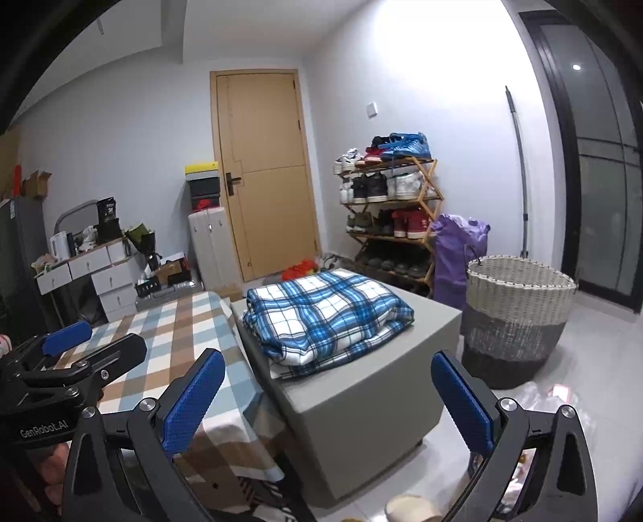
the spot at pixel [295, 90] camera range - 1.982 meters
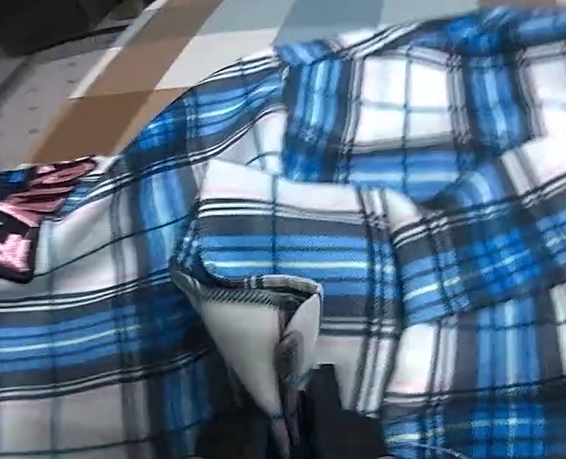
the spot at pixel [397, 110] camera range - 0.184 meters
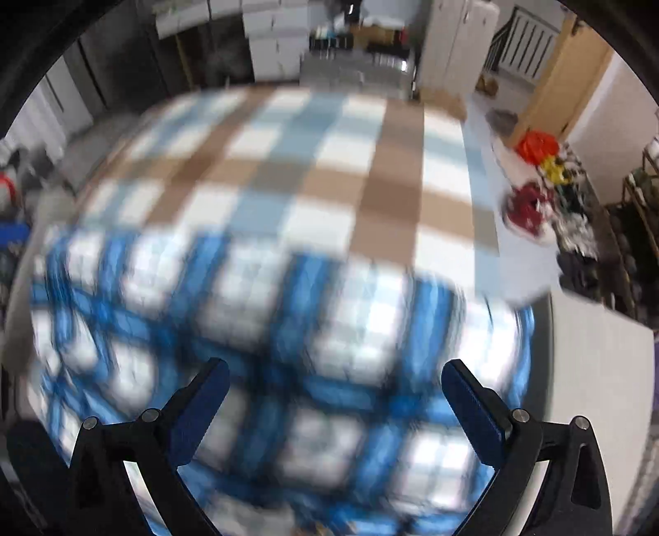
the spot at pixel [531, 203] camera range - 0.795 meters
